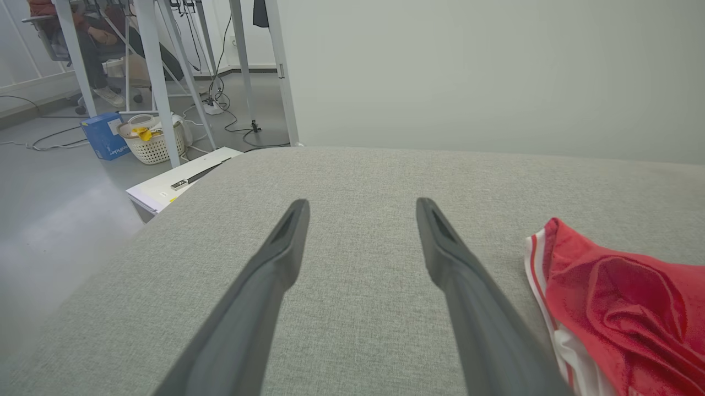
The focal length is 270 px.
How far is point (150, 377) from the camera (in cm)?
17.3
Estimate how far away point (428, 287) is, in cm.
21.2
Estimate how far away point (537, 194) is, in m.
0.30
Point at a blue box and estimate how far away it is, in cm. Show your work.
Position in the image: (108, 144)
Edge pixels: (99, 115), (114, 157)
Size in the image = sqrt((114 - 99)^2 + (157 - 115)^2) = 45 px
Real size: about 21.2 cm
Depth = focal length * real size / size in the image = 270 * 21.2 / 45 = 127.2 cm
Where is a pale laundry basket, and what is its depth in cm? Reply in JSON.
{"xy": [150, 152], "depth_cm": 120.5}
